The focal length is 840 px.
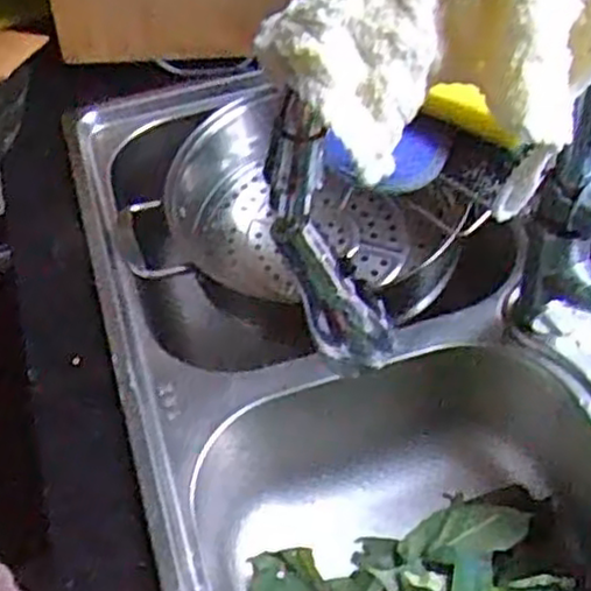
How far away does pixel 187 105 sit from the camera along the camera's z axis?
2.767 ft

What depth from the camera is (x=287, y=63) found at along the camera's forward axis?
0.351 m

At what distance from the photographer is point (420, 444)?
0.696 metres

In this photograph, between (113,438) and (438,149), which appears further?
(113,438)

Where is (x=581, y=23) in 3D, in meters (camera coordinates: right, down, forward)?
(0.140, -0.134, 0.409)

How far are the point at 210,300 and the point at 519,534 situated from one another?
1.076ft

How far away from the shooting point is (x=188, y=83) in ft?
2.788

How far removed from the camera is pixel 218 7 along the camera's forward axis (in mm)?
868

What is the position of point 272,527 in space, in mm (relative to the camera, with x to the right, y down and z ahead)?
(-19, 187, 686)

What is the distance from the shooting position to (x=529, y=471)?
686 mm

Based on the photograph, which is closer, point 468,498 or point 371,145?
point 371,145

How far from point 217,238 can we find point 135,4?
304mm

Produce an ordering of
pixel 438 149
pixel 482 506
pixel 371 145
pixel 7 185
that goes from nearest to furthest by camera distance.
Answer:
1. pixel 371 145
2. pixel 438 149
3. pixel 482 506
4. pixel 7 185

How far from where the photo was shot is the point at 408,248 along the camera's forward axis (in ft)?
2.605

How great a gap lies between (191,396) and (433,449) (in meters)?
0.208

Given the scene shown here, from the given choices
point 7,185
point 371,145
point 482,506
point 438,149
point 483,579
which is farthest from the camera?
point 7,185

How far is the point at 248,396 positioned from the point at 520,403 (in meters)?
0.213

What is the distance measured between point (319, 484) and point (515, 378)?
180mm

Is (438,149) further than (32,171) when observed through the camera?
No

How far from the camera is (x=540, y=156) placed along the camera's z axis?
1.499 ft

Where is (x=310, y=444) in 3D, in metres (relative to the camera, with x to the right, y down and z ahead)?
(0.012, 0.121, 0.688)

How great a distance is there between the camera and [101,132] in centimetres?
83.9

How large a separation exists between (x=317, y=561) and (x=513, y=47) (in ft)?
1.522
